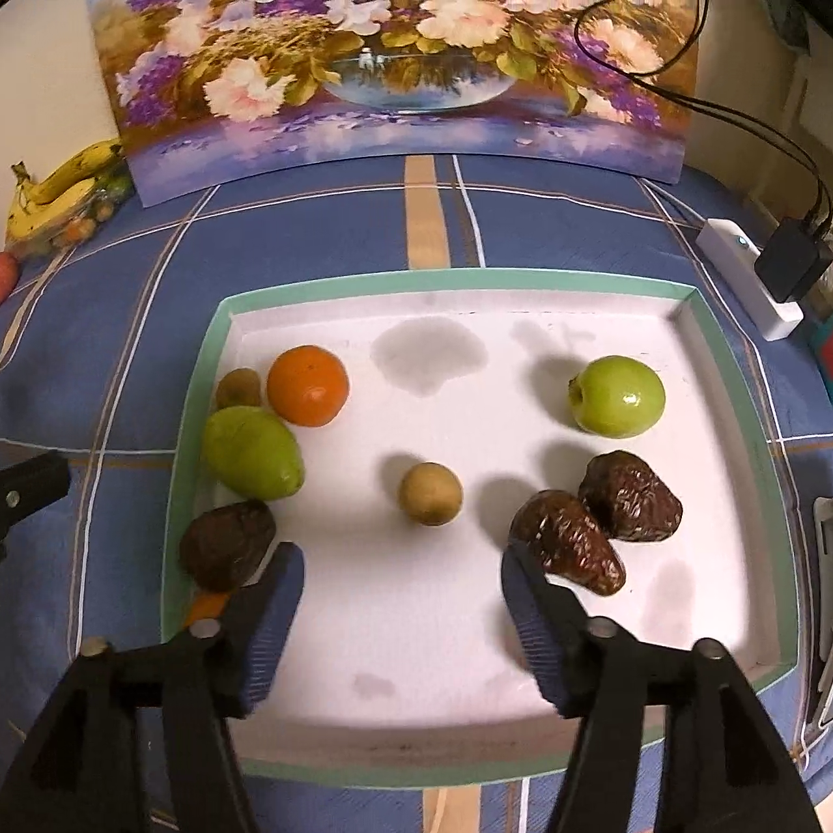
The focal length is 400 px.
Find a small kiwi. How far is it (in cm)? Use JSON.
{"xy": [430, 493], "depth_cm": 15.8}
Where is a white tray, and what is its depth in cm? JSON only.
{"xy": [720, 365], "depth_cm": 17.6}
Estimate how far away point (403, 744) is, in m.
0.134
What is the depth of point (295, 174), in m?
0.300
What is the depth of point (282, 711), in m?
0.141
